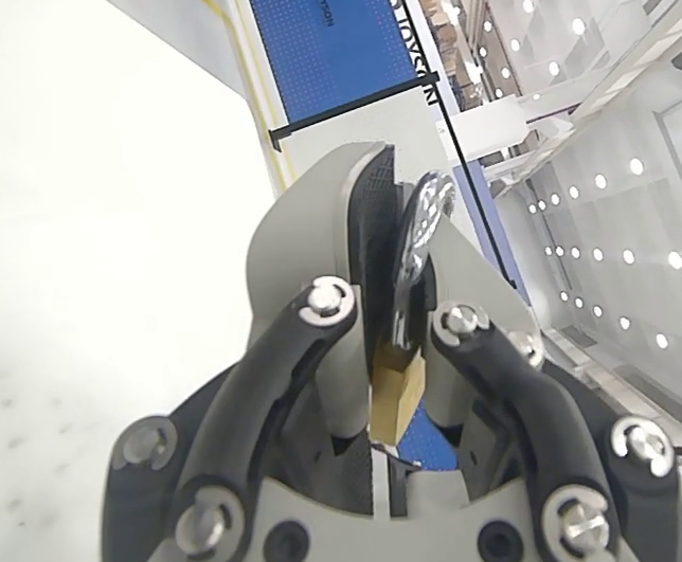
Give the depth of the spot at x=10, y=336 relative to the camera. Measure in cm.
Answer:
Around 25.4 cm.
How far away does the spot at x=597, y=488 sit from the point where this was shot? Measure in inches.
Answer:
About 2.6 in from the camera.
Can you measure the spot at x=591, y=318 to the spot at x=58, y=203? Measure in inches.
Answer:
I get 286.4 in.
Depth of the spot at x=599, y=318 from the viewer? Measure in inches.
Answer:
Estimated at 259.7 in.
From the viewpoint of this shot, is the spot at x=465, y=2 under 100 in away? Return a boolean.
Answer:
False
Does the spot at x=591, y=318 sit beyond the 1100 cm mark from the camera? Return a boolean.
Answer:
False
